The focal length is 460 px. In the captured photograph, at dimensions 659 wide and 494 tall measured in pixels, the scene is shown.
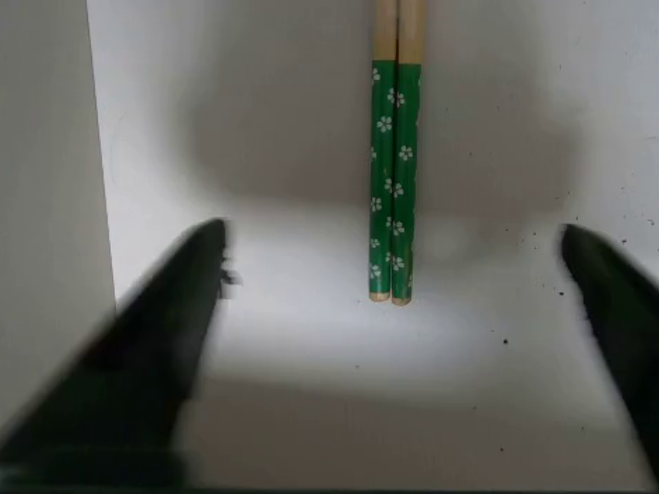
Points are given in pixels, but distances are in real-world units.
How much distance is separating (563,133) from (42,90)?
14.4 cm

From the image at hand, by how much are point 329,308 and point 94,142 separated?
91 millimetres

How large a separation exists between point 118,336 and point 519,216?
0.113 meters

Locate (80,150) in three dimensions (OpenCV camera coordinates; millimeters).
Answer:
(-74, -29, 143)

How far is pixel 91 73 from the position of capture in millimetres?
143

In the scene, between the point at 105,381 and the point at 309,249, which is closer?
the point at 105,381

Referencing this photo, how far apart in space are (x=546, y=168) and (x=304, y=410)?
120mm

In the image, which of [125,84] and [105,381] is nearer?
[105,381]

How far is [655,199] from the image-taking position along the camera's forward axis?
129mm

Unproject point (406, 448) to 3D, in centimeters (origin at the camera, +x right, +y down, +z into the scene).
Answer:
(2.9, 7.6, 17.1)

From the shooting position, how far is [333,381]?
0.545 ft

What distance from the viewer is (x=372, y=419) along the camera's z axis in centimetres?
16.9

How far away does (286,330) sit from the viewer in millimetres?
162

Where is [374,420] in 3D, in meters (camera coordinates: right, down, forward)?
(0.017, 0.064, 0.169)

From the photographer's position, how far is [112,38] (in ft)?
0.456

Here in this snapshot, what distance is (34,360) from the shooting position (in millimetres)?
135

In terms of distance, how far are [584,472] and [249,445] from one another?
127 mm

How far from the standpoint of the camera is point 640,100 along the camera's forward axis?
122 millimetres

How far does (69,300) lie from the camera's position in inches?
5.76

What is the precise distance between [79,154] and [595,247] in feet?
0.481
